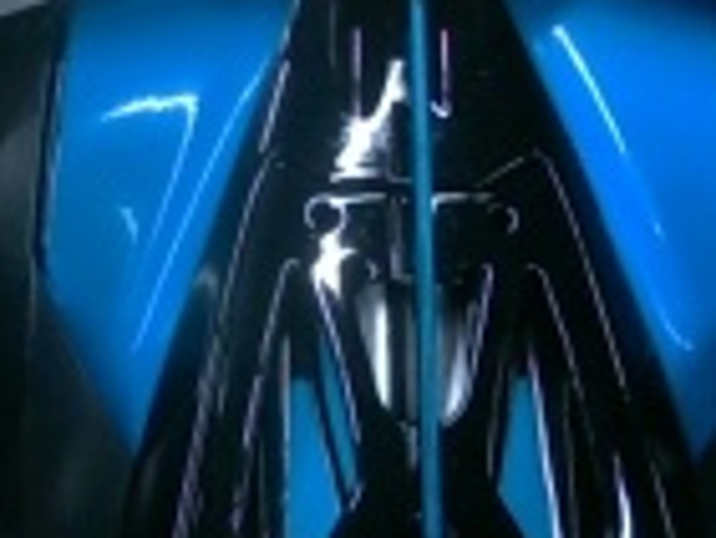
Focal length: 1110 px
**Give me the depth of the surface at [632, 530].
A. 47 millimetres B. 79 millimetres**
B

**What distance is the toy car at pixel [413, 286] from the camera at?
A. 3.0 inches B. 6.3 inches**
A

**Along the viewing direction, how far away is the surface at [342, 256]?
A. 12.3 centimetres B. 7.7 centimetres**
B

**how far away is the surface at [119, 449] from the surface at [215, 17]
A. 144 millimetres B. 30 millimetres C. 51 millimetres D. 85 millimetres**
B

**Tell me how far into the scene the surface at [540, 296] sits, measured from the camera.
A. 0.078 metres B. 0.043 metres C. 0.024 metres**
A

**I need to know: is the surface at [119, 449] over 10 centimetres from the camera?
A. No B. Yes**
A

